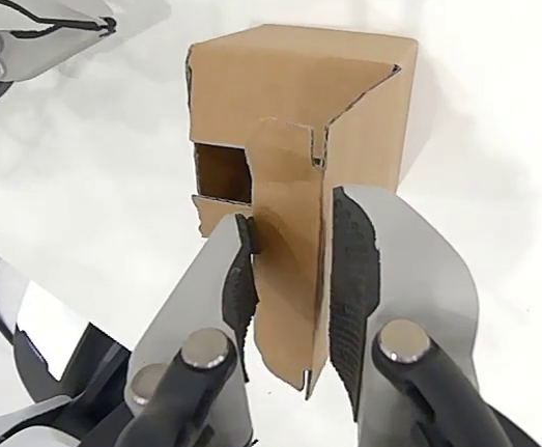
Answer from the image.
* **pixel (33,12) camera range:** 206 mm
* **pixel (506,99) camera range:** 227 mm
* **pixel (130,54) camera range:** 288 mm
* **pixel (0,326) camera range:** 1480 mm
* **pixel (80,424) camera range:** 790 mm
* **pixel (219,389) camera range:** 79 mm
